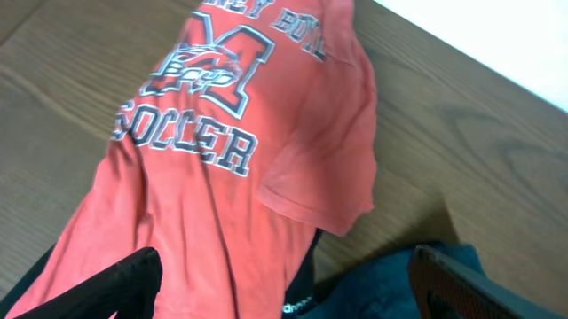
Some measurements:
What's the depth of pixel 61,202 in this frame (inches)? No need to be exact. 12 in
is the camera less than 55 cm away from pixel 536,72 yes
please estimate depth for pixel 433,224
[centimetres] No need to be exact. 36 cm
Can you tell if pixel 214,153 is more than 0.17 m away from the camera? yes
